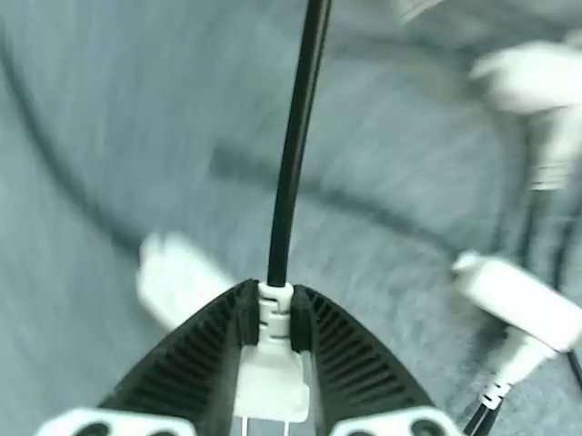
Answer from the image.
Operator: what is distance of the spot at (250, 141) to the camera
Use a full sentence.
Robot: From the lens, the spot at (250, 141) is about 19.8 centimetres away.
Operator: is the spot at (560, 300) closer than 30 centimetres to the camera
Reply YES or NO.
Robot: YES.
Operator: The spot at (435, 191) is it farther from camera than the spot at (187, 366)? Reply YES or NO.
Robot: YES.
Operator: Is the spot at (536, 194) less than 11 centimetres out from the lens? Reply YES or NO.
Robot: NO.
